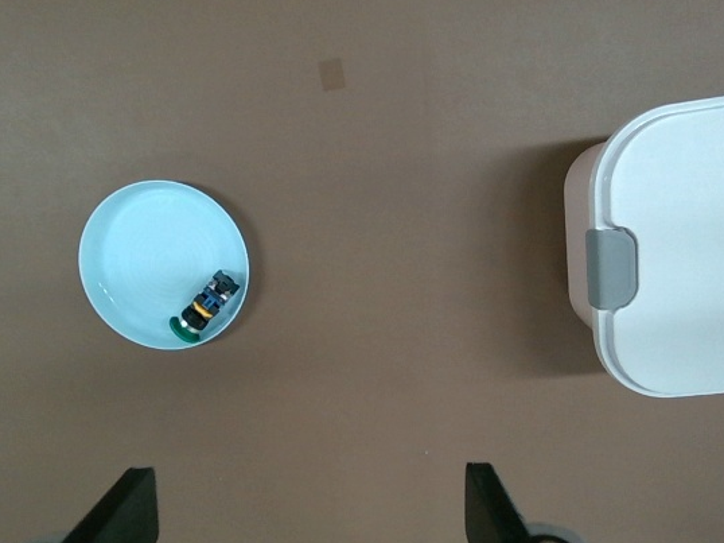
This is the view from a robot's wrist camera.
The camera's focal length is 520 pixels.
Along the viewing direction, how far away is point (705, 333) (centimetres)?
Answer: 42.5 cm.
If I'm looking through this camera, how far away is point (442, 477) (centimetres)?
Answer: 61.5 cm.
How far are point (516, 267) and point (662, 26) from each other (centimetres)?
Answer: 27.4 cm.
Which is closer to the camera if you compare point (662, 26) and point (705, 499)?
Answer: Point (662, 26).
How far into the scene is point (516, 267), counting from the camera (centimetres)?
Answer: 56.6 cm.
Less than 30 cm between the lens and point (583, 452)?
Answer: No.
